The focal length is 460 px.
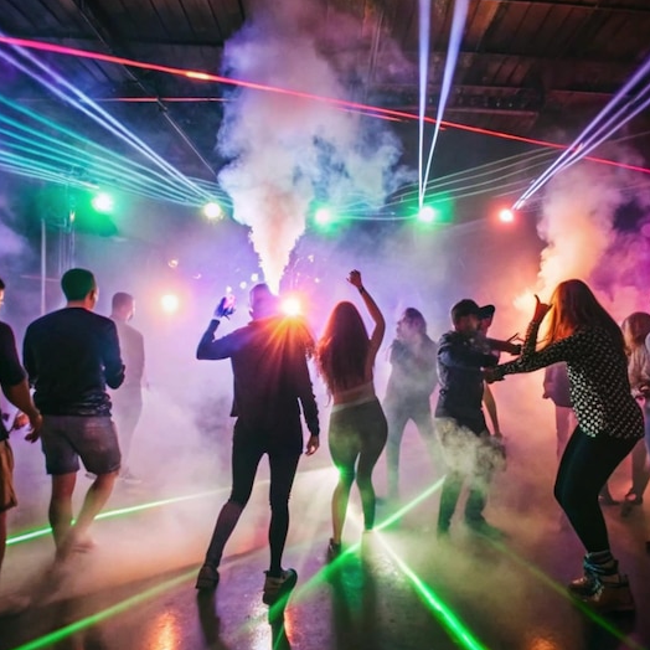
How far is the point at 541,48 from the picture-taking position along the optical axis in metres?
5.83

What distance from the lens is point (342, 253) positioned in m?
14.7

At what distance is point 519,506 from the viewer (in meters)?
4.81

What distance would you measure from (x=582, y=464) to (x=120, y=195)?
12300 mm

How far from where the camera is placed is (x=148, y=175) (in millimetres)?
10925

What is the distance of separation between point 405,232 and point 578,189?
5.18m

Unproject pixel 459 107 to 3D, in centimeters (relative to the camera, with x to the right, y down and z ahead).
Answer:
(199, -319, 688)

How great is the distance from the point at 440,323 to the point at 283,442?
10.8m

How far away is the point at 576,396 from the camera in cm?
306

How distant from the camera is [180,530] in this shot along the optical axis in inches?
170

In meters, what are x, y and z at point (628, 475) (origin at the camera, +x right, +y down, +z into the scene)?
(4.17, 2.07, 6.06)

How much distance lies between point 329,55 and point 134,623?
20.3ft

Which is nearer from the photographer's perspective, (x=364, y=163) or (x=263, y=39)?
(x=263, y=39)

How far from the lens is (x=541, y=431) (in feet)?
28.4

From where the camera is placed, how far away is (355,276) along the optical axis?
12.7 ft

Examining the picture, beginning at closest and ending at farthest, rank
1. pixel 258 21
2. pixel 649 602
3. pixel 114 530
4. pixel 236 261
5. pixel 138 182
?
pixel 649 602, pixel 114 530, pixel 258 21, pixel 138 182, pixel 236 261

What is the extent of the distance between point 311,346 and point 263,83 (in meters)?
4.39

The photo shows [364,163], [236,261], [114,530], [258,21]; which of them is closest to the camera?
[114,530]

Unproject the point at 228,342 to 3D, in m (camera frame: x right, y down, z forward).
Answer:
(-0.68, 0.13, 3.31)

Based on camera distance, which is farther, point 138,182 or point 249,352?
point 138,182

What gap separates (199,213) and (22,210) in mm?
5441

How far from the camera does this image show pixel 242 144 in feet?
28.2

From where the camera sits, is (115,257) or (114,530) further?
(115,257)
